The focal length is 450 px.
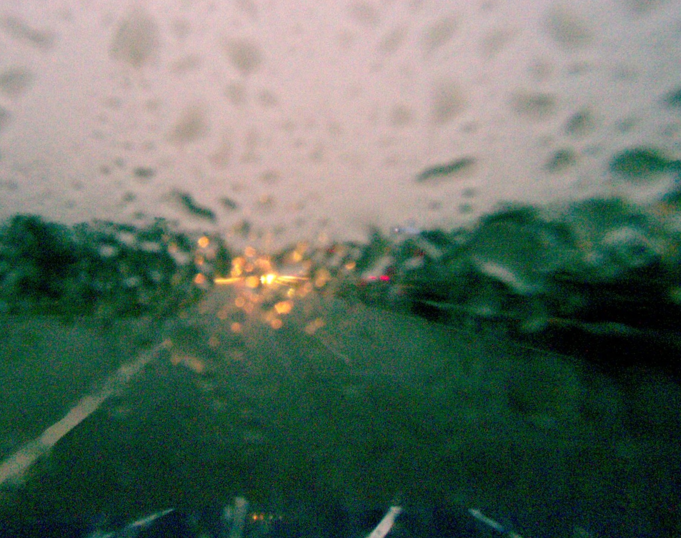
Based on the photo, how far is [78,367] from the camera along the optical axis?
812 cm

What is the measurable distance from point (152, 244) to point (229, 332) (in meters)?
65.4

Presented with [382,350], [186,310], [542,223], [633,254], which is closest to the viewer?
[382,350]

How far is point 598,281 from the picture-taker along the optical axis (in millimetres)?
19950

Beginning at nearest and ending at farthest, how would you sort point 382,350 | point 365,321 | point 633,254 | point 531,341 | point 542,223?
point 382,350 → point 531,341 → point 365,321 → point 542,223 → point 633,254

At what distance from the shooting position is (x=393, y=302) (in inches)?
928

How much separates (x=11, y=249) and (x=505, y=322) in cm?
7885

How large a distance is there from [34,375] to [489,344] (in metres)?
9.53

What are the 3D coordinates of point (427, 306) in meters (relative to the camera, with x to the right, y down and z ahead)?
(3.05, 1.44, 18.11)

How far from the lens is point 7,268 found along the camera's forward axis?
6556 centimetres

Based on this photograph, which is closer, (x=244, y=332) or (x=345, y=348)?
(x=345, y=348)

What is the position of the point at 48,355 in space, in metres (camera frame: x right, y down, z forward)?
(-7.12, 2.12, 9.79)

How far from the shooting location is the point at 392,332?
13.0 m

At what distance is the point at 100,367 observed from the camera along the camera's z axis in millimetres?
8167

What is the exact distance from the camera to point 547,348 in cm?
1015

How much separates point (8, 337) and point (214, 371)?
11.0 m

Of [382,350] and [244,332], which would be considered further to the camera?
[244,332]

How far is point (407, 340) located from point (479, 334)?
215 centimetres

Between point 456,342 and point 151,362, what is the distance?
702cm

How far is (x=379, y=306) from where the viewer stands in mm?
21422

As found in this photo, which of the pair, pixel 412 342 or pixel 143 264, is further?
pixel 143 264

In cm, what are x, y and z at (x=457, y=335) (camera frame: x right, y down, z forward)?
(279, 169, 1232)

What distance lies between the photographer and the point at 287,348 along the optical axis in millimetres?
10169
